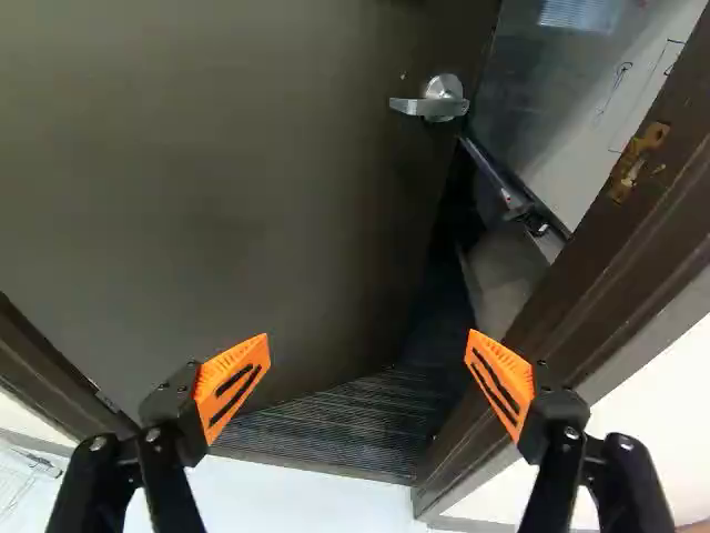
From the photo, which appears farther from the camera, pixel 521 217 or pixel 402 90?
pixel 521 217

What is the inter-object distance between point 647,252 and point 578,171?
0.720 meters

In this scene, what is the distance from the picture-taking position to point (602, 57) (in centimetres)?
65.7

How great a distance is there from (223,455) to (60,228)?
0.835 m

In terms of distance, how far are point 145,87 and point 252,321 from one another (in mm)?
516

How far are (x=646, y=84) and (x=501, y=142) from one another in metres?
0.794

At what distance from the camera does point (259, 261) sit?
605 mm

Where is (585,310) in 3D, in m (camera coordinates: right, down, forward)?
(0.221, 0.033, 0.257)

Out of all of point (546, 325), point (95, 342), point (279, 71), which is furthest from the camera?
point (95, 342)

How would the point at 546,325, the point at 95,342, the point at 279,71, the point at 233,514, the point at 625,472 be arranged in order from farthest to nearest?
the point at 233,514 > the point at 95,342 > the point at 279,71 > the point at 546,325 > the point at 625,472

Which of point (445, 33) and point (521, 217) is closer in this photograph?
point (445, 33)

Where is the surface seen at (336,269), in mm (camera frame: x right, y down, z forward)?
(-67, -19, 703)

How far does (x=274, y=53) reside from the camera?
397 millimetres

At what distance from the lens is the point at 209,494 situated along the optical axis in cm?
82.3

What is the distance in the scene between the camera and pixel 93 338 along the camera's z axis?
1.876 ft

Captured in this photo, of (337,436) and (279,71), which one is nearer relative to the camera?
(279,71)

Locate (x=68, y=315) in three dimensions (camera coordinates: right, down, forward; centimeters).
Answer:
(-59.1, 8.0, 52.2)

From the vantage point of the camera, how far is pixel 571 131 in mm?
777

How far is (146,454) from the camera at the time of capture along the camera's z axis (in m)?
0.096

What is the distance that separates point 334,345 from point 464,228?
1640mm

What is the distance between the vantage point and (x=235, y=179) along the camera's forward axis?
1.590ft

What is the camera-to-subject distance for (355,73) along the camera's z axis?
1.476 ft

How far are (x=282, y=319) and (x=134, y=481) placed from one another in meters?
0.655
